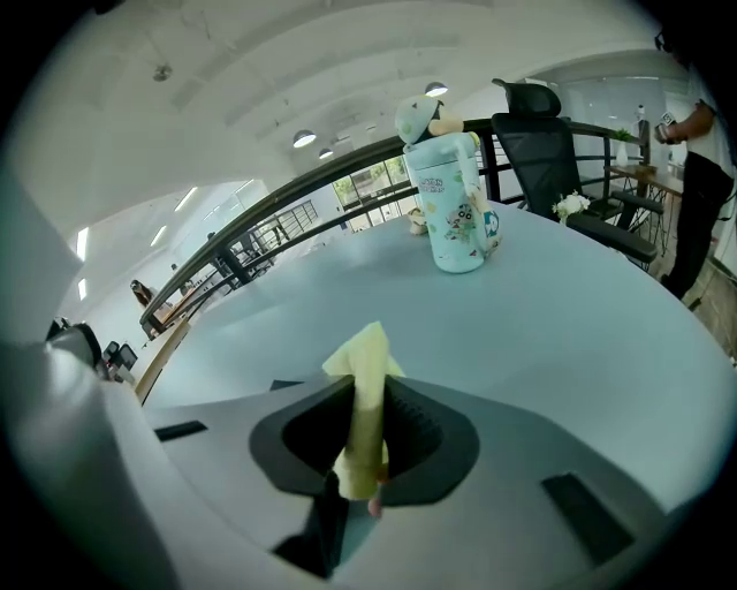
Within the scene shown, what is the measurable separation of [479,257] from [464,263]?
0.89 inches

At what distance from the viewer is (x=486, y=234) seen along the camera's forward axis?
165 mm

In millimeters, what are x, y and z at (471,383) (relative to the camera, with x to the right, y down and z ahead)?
(84, 78, 118)

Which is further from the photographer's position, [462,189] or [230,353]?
[230,353]

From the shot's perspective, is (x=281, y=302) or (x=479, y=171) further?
(x=479, y=171)

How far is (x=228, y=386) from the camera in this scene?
0.20 metres

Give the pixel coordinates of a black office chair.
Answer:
(529, 128)

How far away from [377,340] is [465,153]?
0.18m

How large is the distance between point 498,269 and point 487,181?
0.79 metres

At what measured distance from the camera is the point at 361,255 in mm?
398

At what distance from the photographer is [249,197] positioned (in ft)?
12.87

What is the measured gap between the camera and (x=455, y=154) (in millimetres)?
130

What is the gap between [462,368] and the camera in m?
0.13

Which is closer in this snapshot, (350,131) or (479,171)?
(479,171)

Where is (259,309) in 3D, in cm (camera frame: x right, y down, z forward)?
(-26.4, 5.2, 37.9)

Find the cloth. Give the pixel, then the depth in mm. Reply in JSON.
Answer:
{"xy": [365, 379], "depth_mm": 95}

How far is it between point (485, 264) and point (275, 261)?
159.68 inches

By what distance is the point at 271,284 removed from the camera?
490 mm

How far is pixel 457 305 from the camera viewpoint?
185 mm
